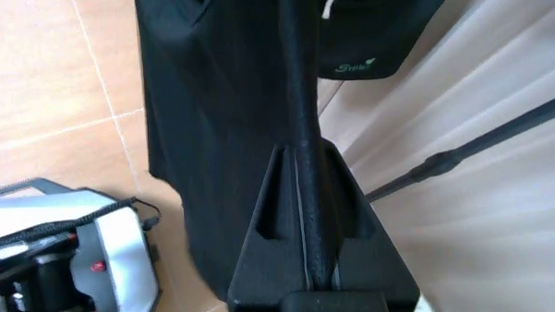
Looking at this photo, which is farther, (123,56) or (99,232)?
(123,56)

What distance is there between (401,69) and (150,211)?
2.707 feet

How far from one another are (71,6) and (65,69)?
310mm

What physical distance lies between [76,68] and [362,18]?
110.9cm

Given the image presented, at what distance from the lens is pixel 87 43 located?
46.59 inches

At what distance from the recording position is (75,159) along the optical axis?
40.45 inches

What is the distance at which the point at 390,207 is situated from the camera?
1145mm

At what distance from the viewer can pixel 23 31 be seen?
113.3cm

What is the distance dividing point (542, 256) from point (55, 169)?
1453 millimetres

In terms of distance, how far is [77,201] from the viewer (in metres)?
0.80

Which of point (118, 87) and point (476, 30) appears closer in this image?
point (476, 30)

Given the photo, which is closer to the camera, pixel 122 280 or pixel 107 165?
pixel 122 280

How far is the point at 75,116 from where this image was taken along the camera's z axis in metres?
1.08

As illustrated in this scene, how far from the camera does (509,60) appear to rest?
0.57m

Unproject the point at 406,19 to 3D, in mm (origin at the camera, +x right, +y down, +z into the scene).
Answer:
(235, -248, 533)

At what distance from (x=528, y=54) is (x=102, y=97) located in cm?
127.4

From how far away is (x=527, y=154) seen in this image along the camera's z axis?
0.62 metres

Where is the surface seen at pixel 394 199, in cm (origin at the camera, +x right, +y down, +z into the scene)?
(43.7, 16.4, 109.8)

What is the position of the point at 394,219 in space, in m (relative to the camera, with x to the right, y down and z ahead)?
(0.456, 0.247, 1.146)

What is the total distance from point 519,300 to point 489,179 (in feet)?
1.34

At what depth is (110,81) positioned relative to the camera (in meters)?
1.16
